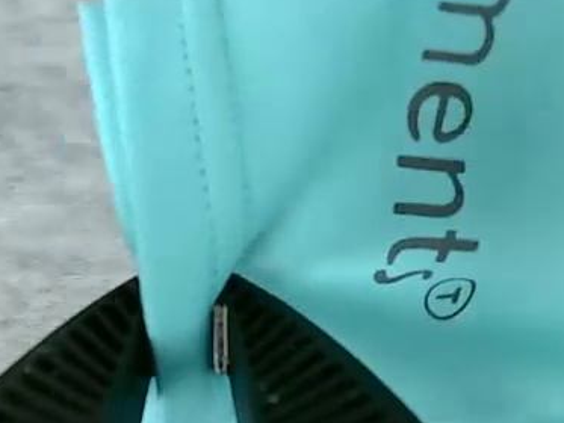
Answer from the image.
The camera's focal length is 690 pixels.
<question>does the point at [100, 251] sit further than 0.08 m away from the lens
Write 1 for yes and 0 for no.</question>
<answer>1</answer>
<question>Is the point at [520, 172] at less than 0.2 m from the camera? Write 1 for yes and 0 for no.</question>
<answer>1</answer>
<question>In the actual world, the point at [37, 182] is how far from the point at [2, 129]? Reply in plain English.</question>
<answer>Straight-line distance, the point at [37, 182] to the point at [2, 129]: 0.014 m.</answer>
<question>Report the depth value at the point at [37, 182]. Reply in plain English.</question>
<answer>The point at [37, 182] sits 0.145 m from the camera.</answer>
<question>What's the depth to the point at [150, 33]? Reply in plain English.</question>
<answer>The estimated depth of the point at [150, 33] from the camera is 0.112 m.</answer>
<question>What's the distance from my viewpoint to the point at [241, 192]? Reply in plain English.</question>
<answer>From the lens, the point at [241, 192] is about 0.125 m away.</answer>
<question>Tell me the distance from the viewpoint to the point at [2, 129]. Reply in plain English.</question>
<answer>The point at [2, 129] sits 0.138 m from the camera.</answer>
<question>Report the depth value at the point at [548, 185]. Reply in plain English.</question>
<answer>The point at [548, 185] lies at roughly 0.134 m from the camera.</answer>
